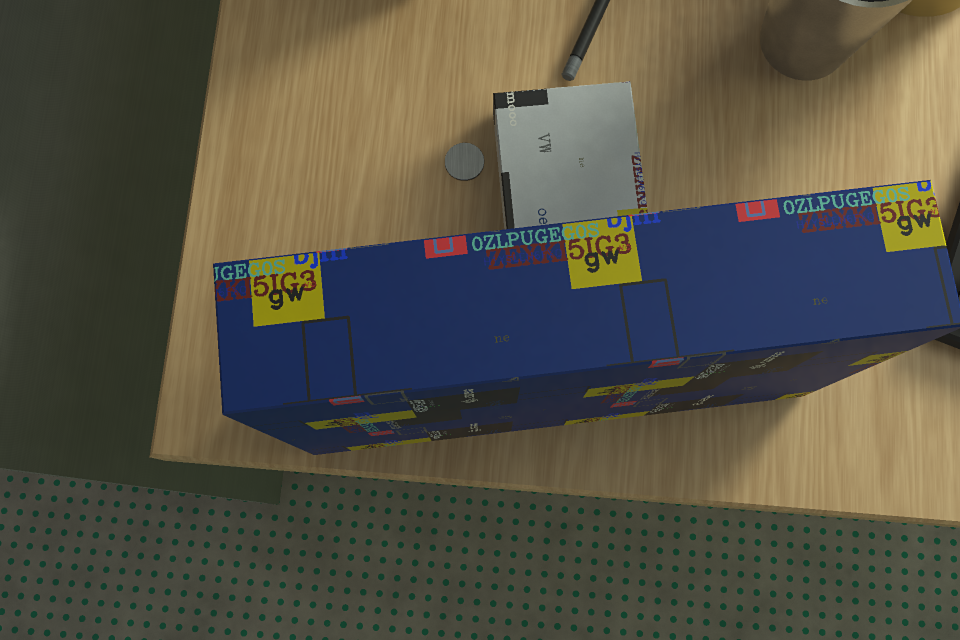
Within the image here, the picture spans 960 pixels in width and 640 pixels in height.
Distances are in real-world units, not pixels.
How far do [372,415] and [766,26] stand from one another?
32.3 centimetres

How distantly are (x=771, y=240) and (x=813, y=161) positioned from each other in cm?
22.3

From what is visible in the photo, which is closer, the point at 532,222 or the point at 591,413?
the point at 591,413

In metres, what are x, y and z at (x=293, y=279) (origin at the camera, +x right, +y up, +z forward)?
(-0.066, 0.014, 0.344)

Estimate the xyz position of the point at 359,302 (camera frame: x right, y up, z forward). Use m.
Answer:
(-0.042, 0.006, 0.342)

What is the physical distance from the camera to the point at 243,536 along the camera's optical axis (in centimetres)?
139.8

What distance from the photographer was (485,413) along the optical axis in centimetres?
42.1

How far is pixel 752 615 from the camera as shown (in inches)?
53.87

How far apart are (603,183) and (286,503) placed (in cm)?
101.8

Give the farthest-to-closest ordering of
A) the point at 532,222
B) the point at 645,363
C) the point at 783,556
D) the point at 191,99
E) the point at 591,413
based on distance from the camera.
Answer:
the point at 783,556 > the point at 191,99 > the point at 532,222 > the point at 591,413 > the point at 645,363

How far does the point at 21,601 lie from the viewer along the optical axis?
1382 mm

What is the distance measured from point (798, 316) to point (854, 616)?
118.5 cm

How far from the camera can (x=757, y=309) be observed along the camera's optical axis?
34.0 centimetres

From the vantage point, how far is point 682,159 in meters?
0.544

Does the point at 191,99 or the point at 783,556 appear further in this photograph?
the point at 783,556

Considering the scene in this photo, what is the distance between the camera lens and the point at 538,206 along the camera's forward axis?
51.0 centimetres

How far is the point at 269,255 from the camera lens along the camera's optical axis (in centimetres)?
53.4

